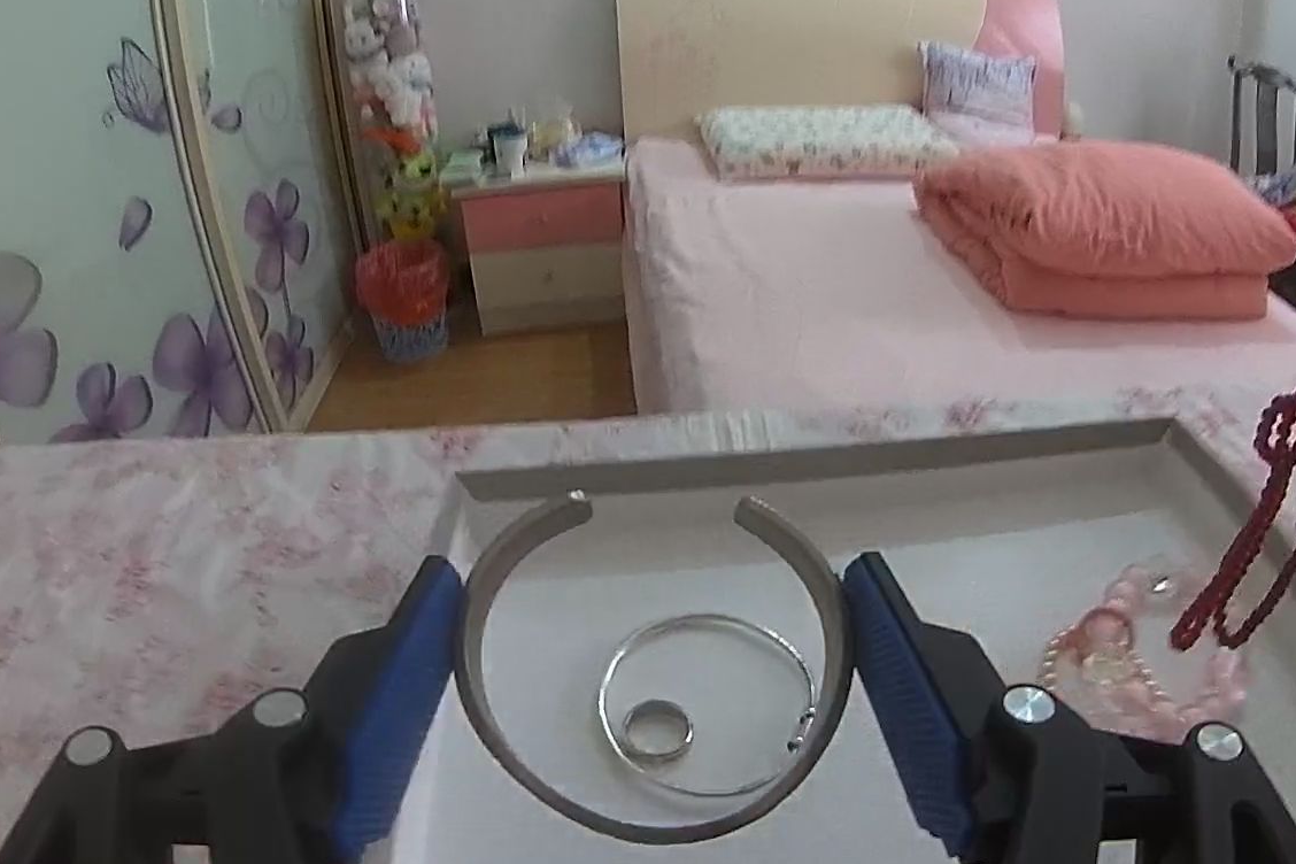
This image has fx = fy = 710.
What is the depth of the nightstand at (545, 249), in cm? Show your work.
Actual size ≈ 45.8 cm
Edges: (536, 165), (554, 325)
Size in pixels = √((554 - 536)² + (325 - 165)²) = 161 px
Depth = focal length · actual size / size in pixels = 710 · 45.8 / 161 = 202.0 cm
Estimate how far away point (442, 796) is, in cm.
17.9
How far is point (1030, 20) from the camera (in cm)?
185.3
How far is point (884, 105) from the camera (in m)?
1.989
